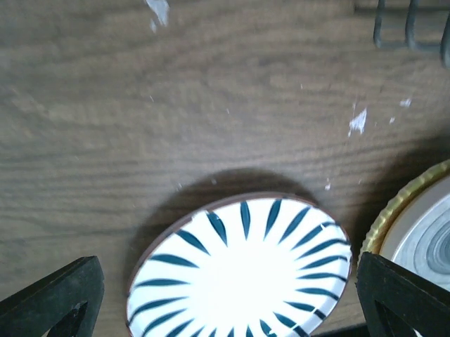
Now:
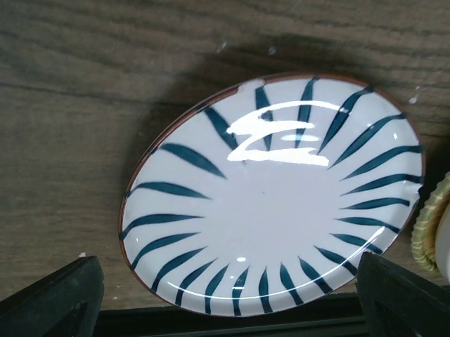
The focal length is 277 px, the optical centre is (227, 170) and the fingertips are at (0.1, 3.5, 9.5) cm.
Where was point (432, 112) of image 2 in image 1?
[345, 191]
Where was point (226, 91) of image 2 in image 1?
[184, 221]
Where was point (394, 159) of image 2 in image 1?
[324, 230]
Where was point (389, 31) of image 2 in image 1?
[293, 152]
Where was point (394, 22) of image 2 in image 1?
[295, 147]
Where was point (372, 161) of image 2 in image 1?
[308, 234]
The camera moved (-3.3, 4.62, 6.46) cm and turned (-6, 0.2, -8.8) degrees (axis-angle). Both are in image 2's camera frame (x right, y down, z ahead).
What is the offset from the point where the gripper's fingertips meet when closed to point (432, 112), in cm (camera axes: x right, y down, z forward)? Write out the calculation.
Match in image 1: (345, 191)
Lens distortion: small
Without the rotation = (345, 191) rotated by (6, -0.2, 8.8) degrees = (341, 180)
Shift in x = 341 - 432 = -91 px
Pixels from centre = 341 - 227 = 114 px
Depth = (focal length * move right - pixels from centre * move ahead) / shift = (277 * (-3.3) - 114 * 6.46) / (-91) = (-914.1 - 736.44) / (-91) = -1650.54 / (-91) = 18.1 cm
Right of the camera ~ 13.6 cm
Down from the camera ~ -3.9 cm
Offset = (right, down, depth) - fingertips = (13.6, -3.9, 18.1) - (0.1, 3.5, 9.5) = (13.5, -7.4, 8.6) cm
Between the fingers? no
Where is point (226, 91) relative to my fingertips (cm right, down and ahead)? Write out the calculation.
Match in image 1: (184, 221)
Lens distortion: small
Without the rotation = (184, 221) rotated by (6, -0.2, 8.8) degrees = (179, 184)
Shift in y = 184 - 91 = 93 px
Pixels from centre = 184 - 170 = 14 px
Depth = (focal length * move down - pixels from centre * move ahead) / shift = (277 * 4.62 - 14 * 6.46) / 93 = (1279.74 - 90.44) / 93 = 1189.3 / 93 = 12.8 cm
Right of the camera = (x - centre x) * depth / focal length = (226 - 227) * 12.8 / 277 = 0.0 cm
Down from the camera = (y - centre y) * depth / focal length = (91 - 170) * 12.8 / 277 = -3.7 cm
Offset = (right, down, depth) - fingertips = (0.0, -3.7, 12.8) - (0.1, 3.5, 9.5) = (-0.1, -7.2, 3.3) cm
Between the fingers? no
